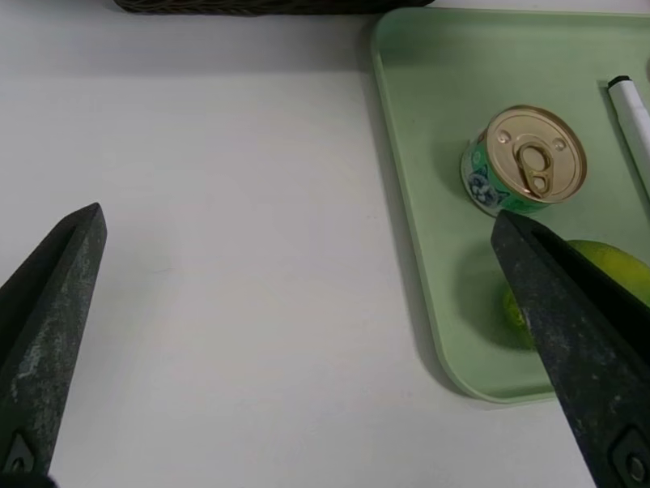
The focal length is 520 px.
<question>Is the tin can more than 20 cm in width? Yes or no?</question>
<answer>no</answer>
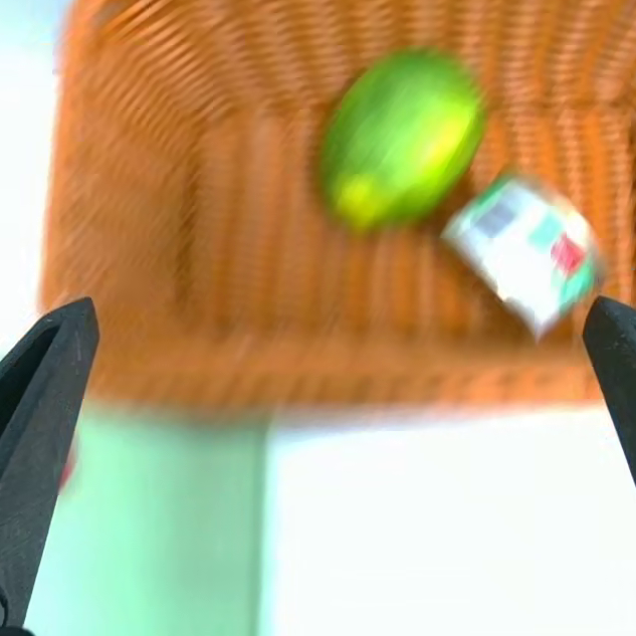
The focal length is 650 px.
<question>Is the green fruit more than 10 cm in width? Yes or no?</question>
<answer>no</answer>
